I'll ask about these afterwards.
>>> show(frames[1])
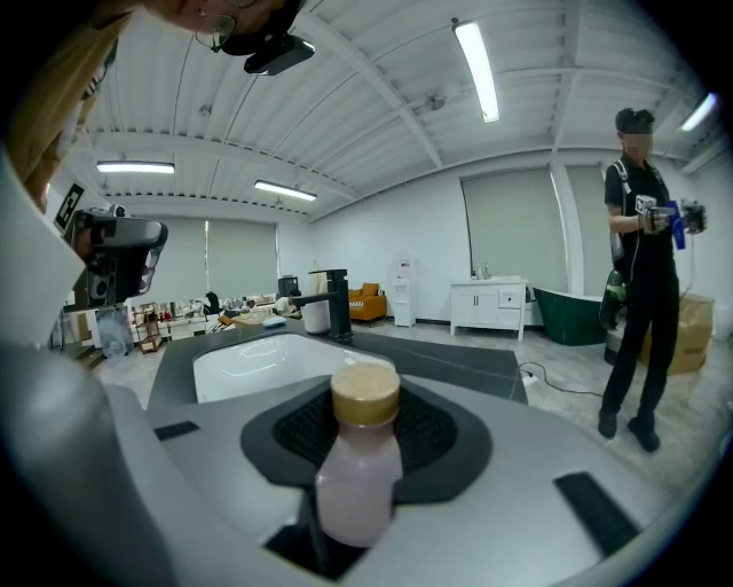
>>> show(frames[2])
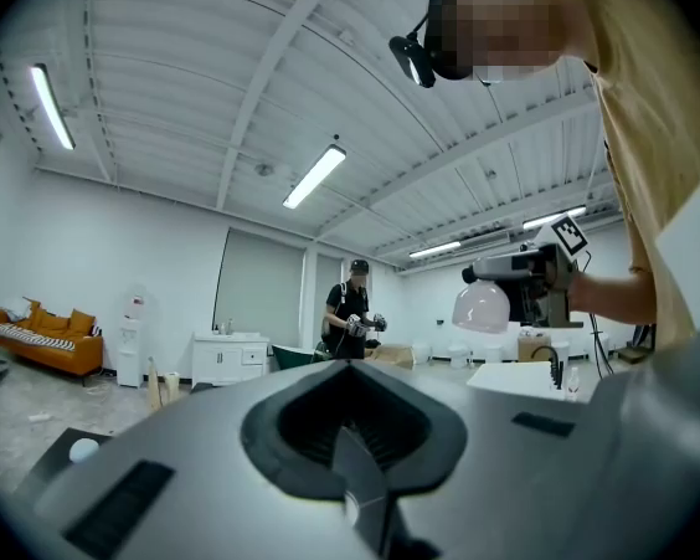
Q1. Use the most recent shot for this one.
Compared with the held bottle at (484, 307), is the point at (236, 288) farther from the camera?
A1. yep

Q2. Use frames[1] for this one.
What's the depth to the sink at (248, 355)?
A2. 1.3 ft

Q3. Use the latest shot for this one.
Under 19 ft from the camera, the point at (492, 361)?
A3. yep

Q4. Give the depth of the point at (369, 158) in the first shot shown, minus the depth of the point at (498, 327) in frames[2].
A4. 7.3 ft

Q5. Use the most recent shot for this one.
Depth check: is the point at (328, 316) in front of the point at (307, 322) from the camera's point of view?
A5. yep

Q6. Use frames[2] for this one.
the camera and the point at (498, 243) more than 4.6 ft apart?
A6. yep

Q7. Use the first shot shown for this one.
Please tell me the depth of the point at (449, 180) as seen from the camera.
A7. 8.2 ft

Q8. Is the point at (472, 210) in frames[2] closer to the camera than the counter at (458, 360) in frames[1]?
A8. nope

